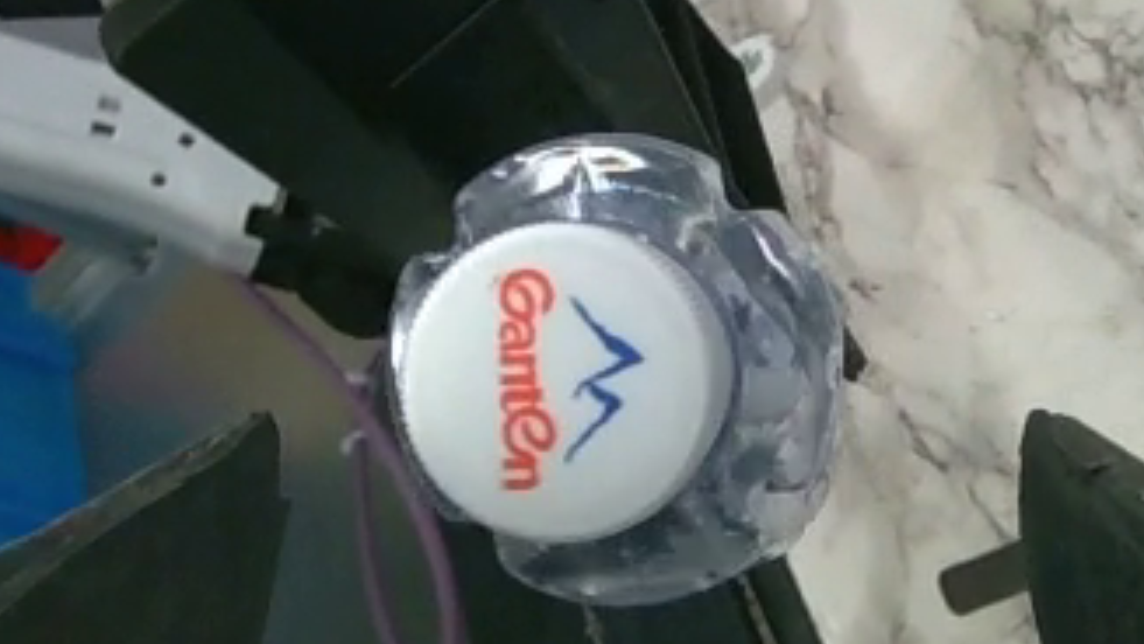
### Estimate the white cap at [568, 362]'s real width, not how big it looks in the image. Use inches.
I'd say 1.2 in.

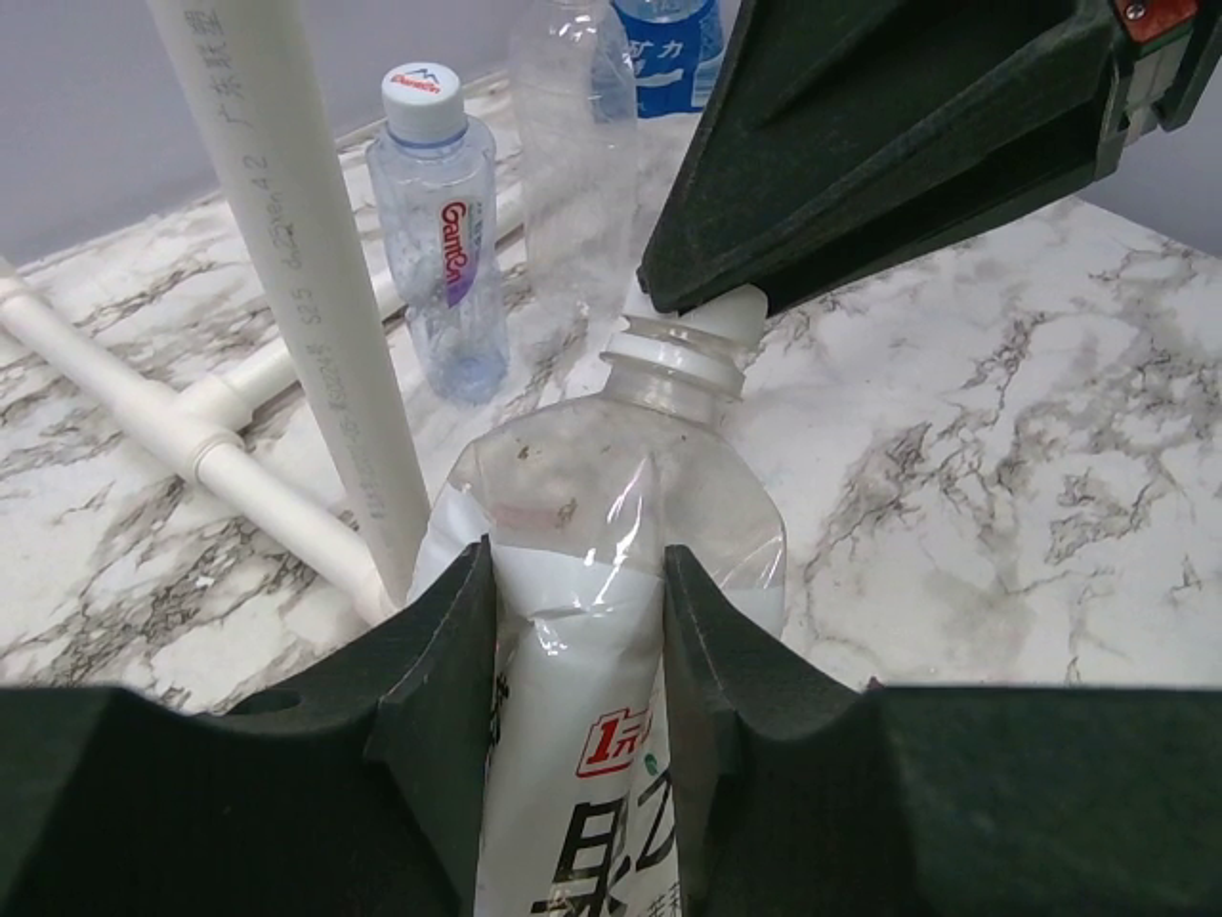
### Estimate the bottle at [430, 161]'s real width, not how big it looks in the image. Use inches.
I'd say 2.1 in.

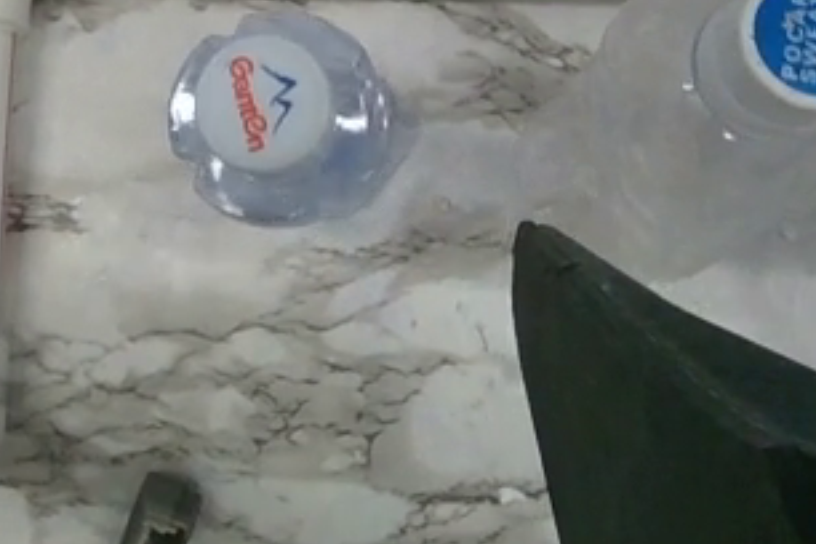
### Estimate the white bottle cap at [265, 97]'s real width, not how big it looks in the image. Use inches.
I'd say 1.2 in.

